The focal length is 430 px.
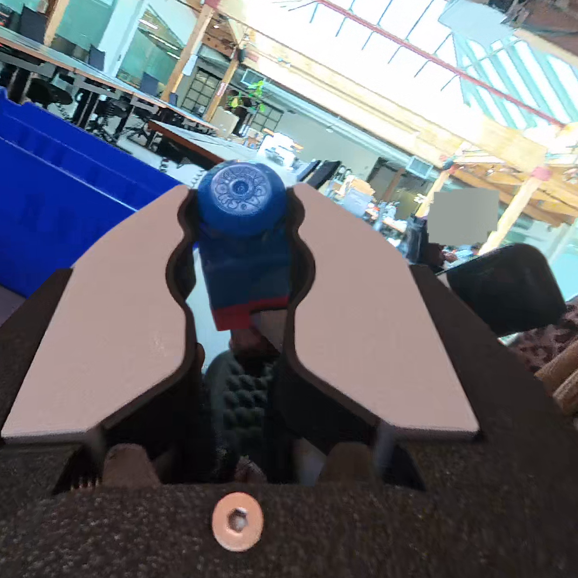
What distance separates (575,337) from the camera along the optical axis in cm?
31.4

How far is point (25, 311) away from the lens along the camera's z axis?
80mm

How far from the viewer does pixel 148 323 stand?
0.08m

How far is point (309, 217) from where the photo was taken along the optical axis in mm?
109

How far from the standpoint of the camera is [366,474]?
6.4 centimetres

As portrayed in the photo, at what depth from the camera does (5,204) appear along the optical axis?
10.81 inches

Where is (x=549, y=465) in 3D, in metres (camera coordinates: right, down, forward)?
(0.034, 0.022, 0.068)

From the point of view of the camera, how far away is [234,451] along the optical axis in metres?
0.27

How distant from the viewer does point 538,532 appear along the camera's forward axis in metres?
0.06

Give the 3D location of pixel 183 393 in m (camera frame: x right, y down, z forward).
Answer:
(-0.018, 0.016, 0.074)

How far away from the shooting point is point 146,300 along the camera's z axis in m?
0.08
